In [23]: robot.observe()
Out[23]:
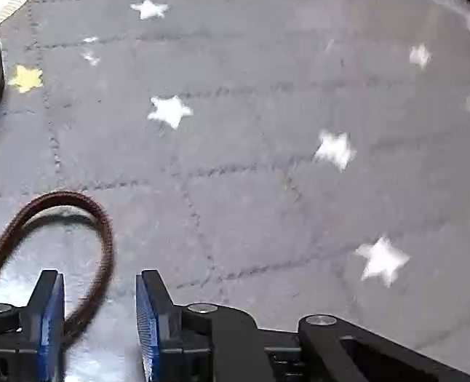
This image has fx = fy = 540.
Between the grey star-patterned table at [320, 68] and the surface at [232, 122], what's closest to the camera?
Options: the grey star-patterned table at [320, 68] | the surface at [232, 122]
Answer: the surface at [232, 122]
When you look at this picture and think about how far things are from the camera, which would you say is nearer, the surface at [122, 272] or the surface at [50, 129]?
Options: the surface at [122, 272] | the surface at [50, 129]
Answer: the surface at [122, 272]
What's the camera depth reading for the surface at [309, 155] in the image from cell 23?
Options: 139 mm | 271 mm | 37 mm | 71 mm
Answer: 271 mm
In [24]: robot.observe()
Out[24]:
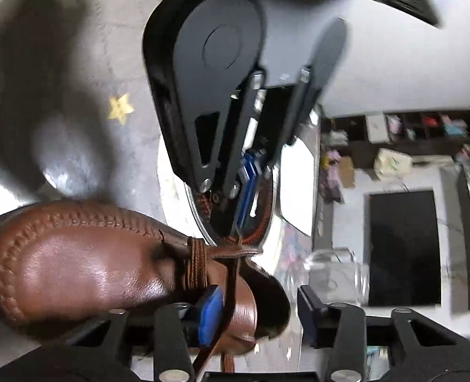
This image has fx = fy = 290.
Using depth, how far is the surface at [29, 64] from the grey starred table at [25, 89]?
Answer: 14 mm
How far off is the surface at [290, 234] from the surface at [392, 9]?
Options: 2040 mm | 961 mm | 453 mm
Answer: 2040 mm
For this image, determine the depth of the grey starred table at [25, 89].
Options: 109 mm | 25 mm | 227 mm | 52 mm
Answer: 109 mm
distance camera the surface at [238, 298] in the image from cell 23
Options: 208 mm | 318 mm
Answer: 208 mm
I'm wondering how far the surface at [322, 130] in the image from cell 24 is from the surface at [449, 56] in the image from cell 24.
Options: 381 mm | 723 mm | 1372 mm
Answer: 1372 mm
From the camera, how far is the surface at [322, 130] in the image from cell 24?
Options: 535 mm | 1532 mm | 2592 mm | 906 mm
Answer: 2592 mm
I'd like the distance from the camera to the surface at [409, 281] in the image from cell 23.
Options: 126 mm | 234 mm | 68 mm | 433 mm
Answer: 234 mm
